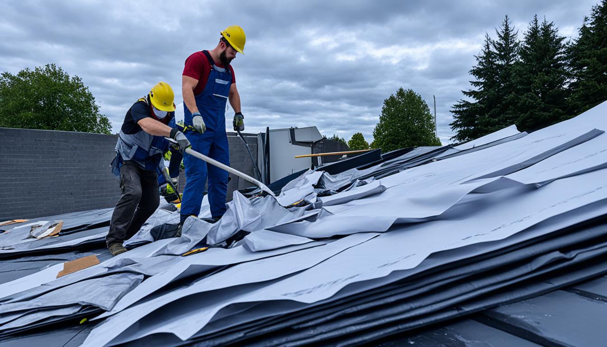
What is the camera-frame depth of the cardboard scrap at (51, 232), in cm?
295.2
